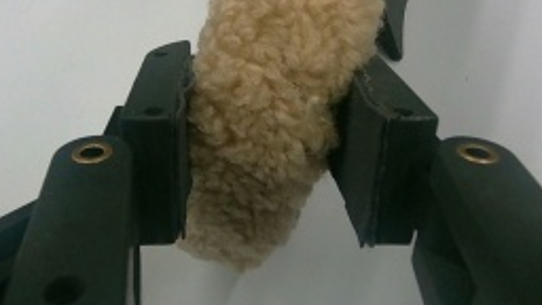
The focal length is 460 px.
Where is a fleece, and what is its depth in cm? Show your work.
Position in the image: (288, 49)
Opposite edges: (204, 26), (358, 65)
Size in pixels = sqrt((358 - 204)**2 + (65 - 26)**2) = 159 px
True size ~ 3.5 cm
Distance = focal length * true size / size in pixels = 460 * 3.5 / 159 = 10.1 cm
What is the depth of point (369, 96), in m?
0.089
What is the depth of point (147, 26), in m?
0.260
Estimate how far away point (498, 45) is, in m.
0.215
